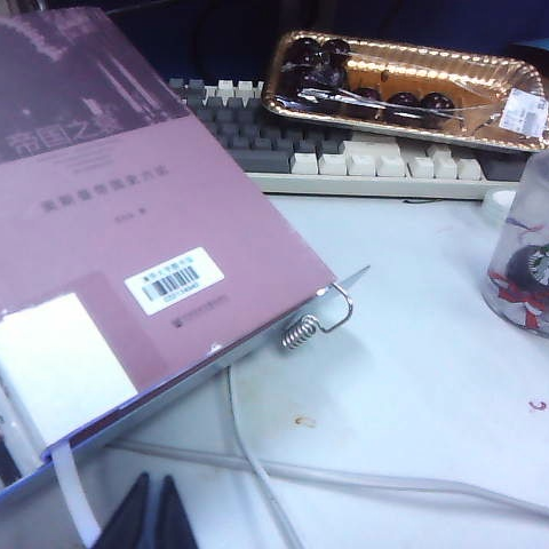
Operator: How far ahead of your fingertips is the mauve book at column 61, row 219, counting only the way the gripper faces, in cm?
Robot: 13.5 cm
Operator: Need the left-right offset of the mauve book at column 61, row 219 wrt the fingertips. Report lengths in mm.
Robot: Left 52 mm
